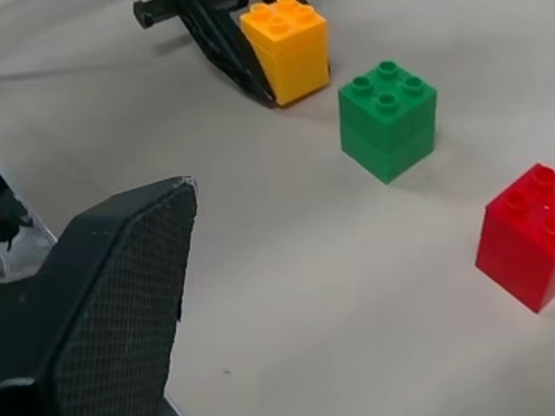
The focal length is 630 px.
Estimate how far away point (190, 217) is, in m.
0.10
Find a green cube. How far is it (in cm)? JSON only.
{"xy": [385, 103], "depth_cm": 25.0}
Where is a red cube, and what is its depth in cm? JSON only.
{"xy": [541, 223], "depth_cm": 20.4}
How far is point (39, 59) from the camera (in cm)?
34.4
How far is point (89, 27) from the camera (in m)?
0.36
